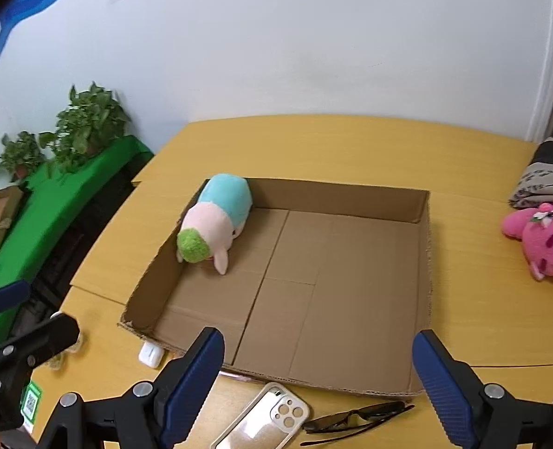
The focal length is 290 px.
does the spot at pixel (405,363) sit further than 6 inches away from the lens Yes
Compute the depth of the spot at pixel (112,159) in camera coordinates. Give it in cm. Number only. 114.9
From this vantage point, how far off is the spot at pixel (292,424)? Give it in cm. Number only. 31.1
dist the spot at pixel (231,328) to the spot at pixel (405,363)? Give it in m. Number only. 0.270
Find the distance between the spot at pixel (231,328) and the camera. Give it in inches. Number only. 16.8
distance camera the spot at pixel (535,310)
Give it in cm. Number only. 32.3
